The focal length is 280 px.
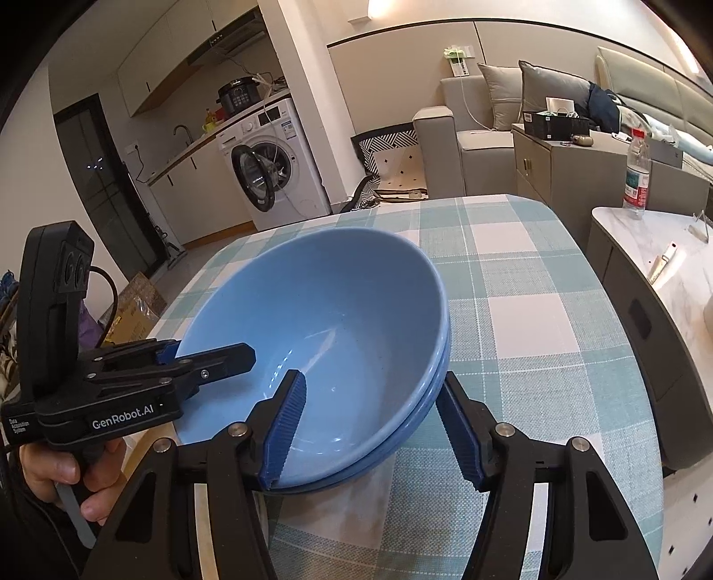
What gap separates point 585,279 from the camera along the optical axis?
22.2 centimetres

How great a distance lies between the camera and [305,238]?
0.626 ft

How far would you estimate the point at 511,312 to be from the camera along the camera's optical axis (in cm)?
22.8

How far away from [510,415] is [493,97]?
1.733 m

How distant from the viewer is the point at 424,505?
0.447 feet

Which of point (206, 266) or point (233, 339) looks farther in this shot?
point (206, 266)

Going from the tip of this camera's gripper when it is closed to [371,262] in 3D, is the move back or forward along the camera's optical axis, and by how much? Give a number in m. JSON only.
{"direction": "forward", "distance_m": 0.048}

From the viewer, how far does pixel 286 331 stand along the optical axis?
0.659 feet

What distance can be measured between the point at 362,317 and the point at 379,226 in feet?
0.865

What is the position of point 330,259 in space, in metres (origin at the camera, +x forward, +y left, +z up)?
(0.193, 0.028, 0.035)

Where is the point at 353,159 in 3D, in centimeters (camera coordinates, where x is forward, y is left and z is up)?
(169.9, 11.0, 103.8)

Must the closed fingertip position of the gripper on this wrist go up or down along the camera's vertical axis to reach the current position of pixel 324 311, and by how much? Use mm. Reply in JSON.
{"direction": "up", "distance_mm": 34}

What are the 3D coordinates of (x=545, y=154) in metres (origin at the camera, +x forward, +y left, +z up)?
(0.517, -0.460, 0.402)

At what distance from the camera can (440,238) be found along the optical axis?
34.5cm

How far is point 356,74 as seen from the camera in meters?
1.386

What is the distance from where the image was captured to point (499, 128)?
1.230 m

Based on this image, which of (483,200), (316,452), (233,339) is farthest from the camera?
(483,200)

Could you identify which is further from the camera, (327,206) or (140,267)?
(140,267)

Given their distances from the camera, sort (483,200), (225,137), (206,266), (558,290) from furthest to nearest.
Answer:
(225,137) > (206,266) > (483,200) > (558,290)

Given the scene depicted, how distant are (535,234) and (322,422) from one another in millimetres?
329

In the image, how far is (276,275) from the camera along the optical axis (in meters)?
0.197

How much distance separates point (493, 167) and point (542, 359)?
1.181 m

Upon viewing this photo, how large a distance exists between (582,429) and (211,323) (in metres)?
0.274

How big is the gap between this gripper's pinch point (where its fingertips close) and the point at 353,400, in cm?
4.1

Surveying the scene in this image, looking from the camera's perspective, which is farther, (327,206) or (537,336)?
(327,206)

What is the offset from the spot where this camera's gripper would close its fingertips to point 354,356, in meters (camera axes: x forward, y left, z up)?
(0.053, 0.011, 0.004)

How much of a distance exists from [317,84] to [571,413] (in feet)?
5.894
